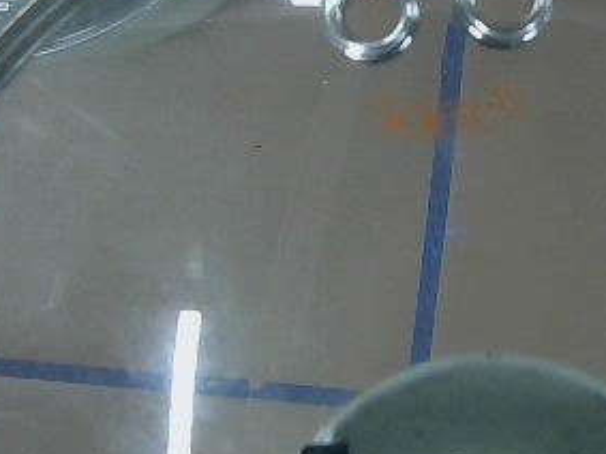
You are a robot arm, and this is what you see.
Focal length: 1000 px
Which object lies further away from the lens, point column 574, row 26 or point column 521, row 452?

point column 574, row 26

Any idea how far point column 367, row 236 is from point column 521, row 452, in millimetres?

about 310 millimetres

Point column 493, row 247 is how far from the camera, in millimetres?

about 485 millimetres

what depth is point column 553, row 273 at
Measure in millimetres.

about 489 millimetres

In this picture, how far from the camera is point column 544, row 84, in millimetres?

about 459 millimetres

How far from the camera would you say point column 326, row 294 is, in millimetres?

about 441 millimetres

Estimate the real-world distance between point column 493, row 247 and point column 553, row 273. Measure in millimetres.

about 34 millimetres

